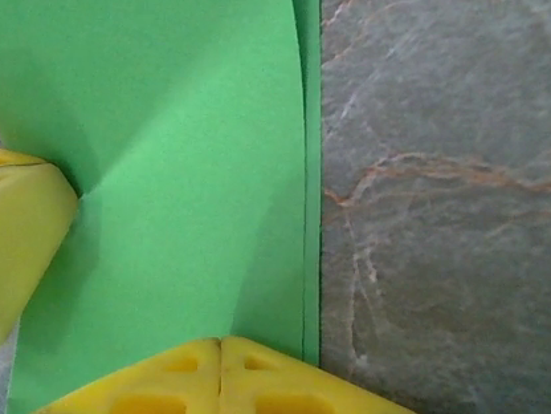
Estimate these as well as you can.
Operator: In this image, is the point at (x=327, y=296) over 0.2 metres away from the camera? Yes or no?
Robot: no
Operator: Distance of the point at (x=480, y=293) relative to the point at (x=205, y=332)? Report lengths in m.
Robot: approx. 0.051 metres
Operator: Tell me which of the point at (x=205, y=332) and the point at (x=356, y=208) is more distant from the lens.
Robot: the point at (x=205, y=332)
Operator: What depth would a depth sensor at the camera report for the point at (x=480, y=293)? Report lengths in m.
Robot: approx. 0.068 metres
